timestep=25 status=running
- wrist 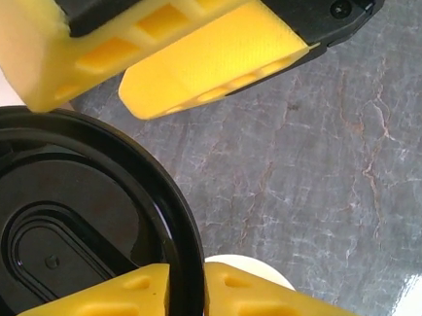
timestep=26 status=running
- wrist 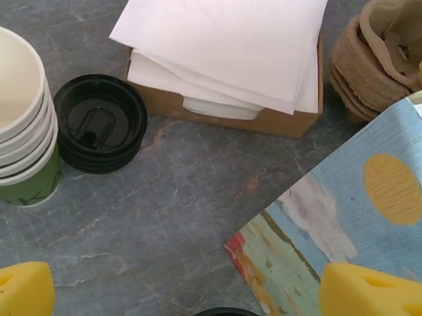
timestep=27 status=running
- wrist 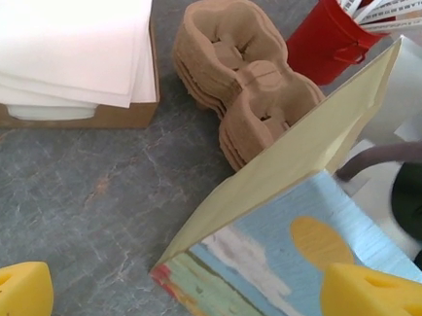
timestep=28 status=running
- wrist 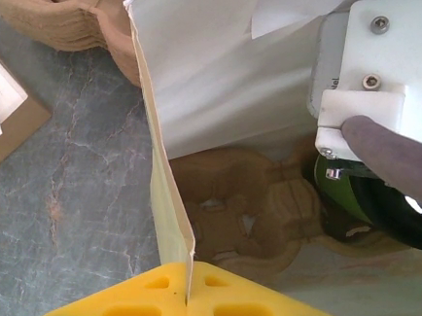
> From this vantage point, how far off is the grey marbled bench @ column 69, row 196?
32.9 cm, roughly.
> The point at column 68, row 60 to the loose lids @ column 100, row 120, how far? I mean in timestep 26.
I get 11.8 cm.
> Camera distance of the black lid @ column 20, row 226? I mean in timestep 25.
Approximately 11.0 cm.
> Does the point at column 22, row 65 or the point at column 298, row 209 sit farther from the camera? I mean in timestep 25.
The point at column 298, row 209, it's more distant.
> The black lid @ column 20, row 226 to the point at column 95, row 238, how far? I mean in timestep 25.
About 2.3 cm, straight-line.
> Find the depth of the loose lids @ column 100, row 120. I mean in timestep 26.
That's 36.5 cm.
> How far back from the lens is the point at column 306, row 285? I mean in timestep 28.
It's 30.8 cm away.
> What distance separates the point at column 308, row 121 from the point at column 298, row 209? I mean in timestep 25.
Roughly 9.1 cm in a straight line.
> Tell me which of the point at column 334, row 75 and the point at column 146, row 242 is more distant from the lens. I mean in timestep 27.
That's the point at column 334, row 75.
